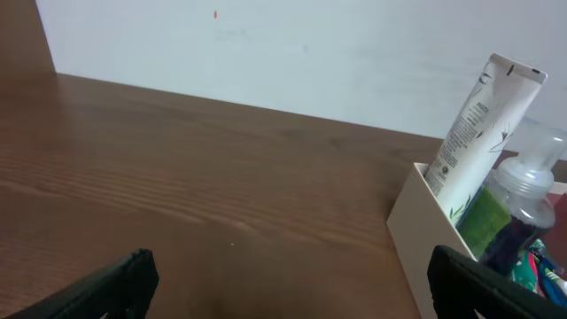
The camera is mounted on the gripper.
If I'm looking through this camera, how far away is the spot at pixel (107, 194) (millimeters)? Return JSON.

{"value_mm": 339}

Measure the straight-line distance from the spot at pixel (389, 214) to the spot at pixel (279, 127). Give it in millimeters. Return JSON.

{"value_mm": 266}

Between the spot at pixel (107, 194) and the spot at pixel (277, 241), what's the distance (millimeters)? Return JSON.

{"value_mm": 209}

How far does the spot at pixel (279, 127) lie from the point of view of this shot (millimeters)? Return JSON.

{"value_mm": 553}

If you measured from the camera, would the spot at pixel (431, 235) or the spot at pixel (345, 165) be closer? Return JSON.

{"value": "spot at pixel (431, 235)"}

Check whether the spot at pixel (389, 214) lies at a greater depth than the spot at pixel (277, 241). Return JSON.

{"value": true}

Q: distance between the spot at pixel (368, 244) and the spot at pixel (345, 165) (millimeters)? Return JSON.

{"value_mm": 165}

From the camera, how far is the spot at pixel (368, 244) (millimeters)? Return JSON.

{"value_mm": 329}

